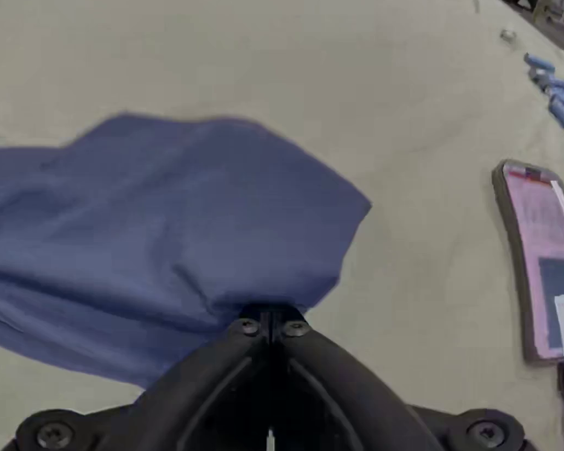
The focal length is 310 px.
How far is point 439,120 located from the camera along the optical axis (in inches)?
9.76

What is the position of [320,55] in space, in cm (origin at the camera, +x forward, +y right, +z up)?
(28.7, 4.1, 17.5)

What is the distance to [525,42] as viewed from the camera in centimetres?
39.4

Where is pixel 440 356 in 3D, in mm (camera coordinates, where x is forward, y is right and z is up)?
(150, 86, -75)

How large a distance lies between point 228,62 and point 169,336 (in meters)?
0.252

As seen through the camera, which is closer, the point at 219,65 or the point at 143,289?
the point at 143,289

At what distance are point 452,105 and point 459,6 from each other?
38.2cm

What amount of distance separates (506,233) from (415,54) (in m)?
0.237

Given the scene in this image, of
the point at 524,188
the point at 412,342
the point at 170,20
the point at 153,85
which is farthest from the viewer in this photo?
the point at 170,20

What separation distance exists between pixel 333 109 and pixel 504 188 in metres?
0.156

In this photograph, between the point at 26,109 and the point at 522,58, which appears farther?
the point at 522,58

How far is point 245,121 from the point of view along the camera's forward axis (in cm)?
22.3

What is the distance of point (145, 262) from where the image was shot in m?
0.134

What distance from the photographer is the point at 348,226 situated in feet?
0.604

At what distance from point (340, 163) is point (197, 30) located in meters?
0.249

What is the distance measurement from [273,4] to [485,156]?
0.335 meters

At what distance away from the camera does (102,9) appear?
35.0cm

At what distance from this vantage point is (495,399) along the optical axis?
0.135 m

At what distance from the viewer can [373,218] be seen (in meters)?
0.193

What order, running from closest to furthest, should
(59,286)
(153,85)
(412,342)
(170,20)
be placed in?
(59,286) → (412,342) → (153,85) → (170,20)

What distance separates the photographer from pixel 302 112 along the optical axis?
239 mm

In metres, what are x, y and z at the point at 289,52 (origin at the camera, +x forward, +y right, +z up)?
(0.286, 0.010, 0.176)

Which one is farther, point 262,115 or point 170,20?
point 170,20
